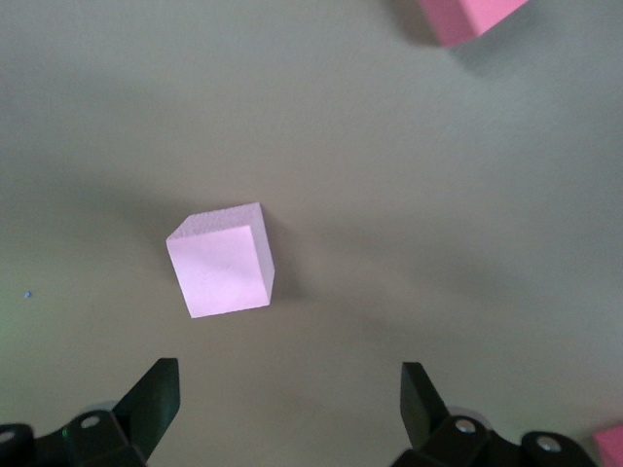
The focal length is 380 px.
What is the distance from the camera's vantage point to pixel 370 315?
346mm

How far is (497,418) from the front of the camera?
400mm

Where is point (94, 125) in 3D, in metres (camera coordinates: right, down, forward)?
(-0.165, -0.084, 0.281)

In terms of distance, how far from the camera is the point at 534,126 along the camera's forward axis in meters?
0.29

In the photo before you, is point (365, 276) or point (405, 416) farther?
point (365, 276)

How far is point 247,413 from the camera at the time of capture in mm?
387

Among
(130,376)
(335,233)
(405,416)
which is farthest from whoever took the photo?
(130,376)

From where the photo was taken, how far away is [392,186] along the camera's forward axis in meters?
0.30

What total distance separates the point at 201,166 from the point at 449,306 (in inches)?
9.75

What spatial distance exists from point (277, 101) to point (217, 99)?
44 millimetres

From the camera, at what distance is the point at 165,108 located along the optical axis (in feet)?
0.91

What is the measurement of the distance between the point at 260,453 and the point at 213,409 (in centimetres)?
7.9

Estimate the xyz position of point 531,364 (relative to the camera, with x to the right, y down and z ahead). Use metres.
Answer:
(0.216, 0.127, 0.374)

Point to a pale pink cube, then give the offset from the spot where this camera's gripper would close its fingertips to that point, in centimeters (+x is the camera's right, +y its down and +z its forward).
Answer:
(222, 263), offset (-5.4, -4.4, 9.9)

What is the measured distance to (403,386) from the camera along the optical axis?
14.7 centimetres

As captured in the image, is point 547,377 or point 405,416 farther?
point 547,377

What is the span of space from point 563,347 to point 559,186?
16.9 centimetres

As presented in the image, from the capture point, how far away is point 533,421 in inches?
15.90
